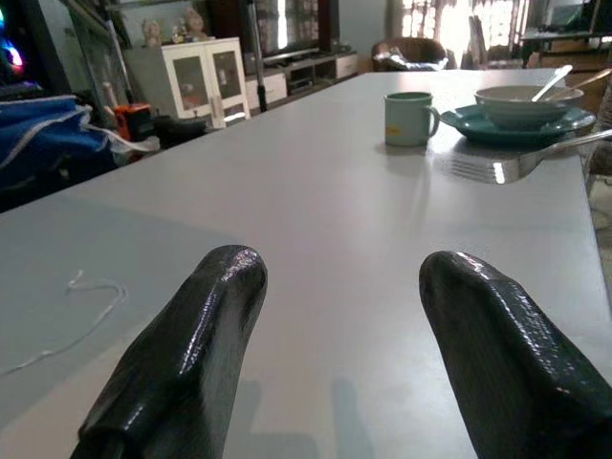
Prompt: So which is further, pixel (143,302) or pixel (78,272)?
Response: Pixel (78,272) is further.

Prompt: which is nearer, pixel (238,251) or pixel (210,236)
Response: Closer: pixel (238,251)

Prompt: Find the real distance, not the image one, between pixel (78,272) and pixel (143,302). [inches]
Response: Around 4.1 inches.

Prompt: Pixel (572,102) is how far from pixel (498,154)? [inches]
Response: About 5.6 inches.

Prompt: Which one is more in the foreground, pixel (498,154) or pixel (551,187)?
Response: Pixel (551,187) is nearer.

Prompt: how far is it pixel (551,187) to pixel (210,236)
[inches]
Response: I get 16.4 inches.

